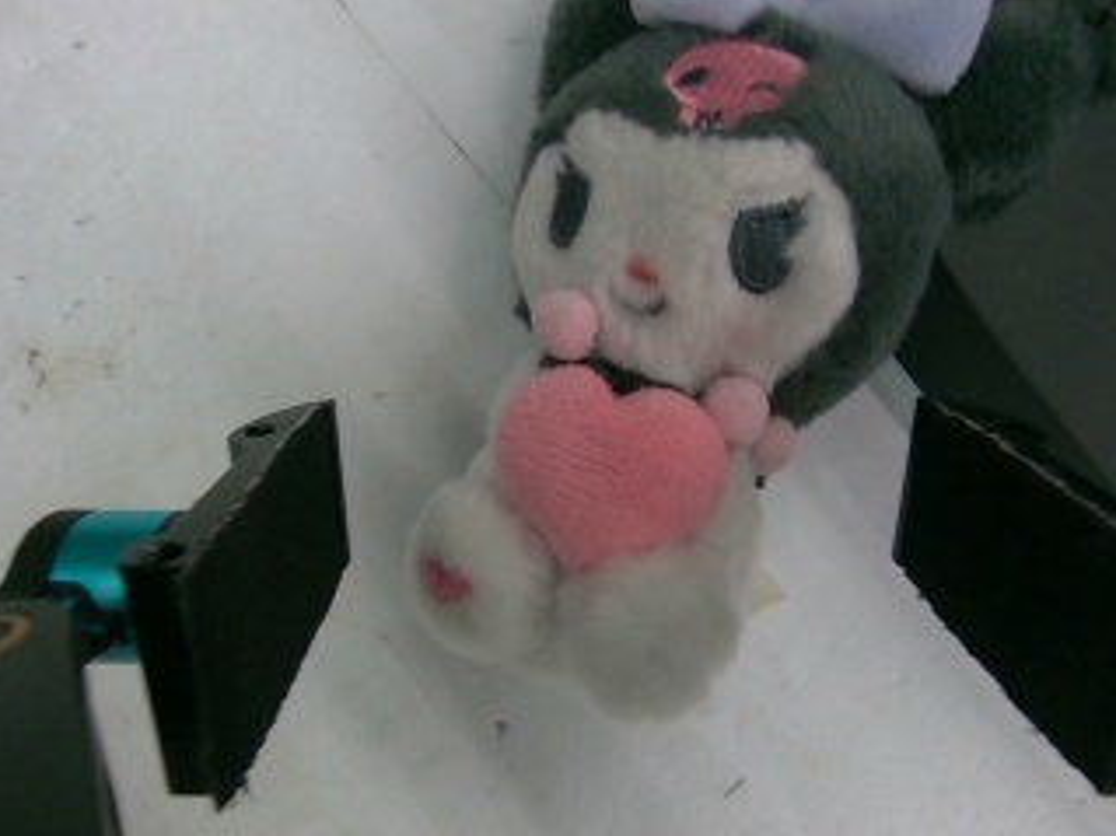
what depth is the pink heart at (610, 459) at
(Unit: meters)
Close to 0.092 m.
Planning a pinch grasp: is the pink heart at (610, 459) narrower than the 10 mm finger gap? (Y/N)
N.
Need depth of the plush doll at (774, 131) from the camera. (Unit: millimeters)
Around 94 mm.
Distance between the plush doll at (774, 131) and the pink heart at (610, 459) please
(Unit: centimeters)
Best guess: 4.5 cm.
